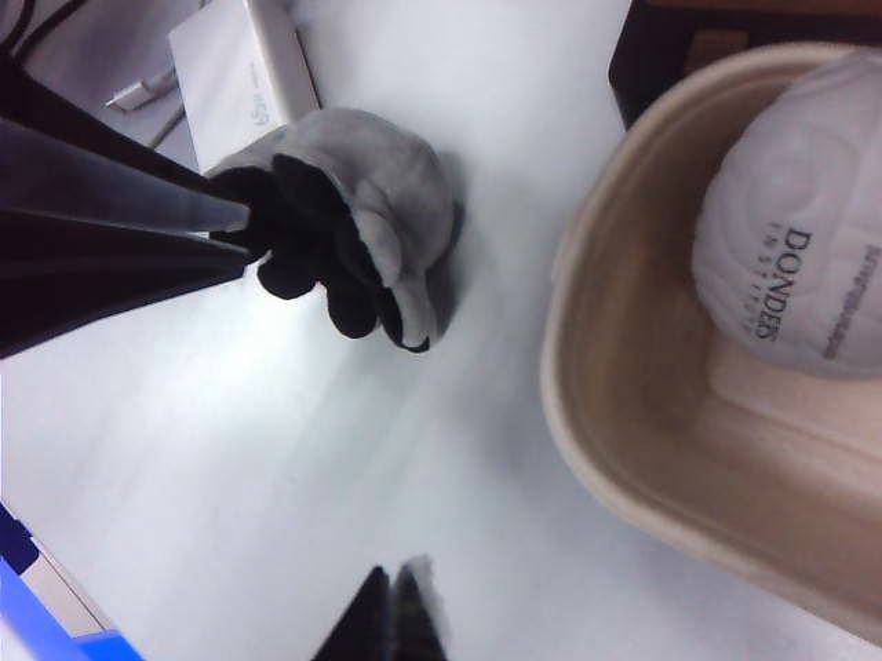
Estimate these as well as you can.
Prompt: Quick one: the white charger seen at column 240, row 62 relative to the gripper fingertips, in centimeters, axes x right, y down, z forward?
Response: -6.9, -13.6, 13.9

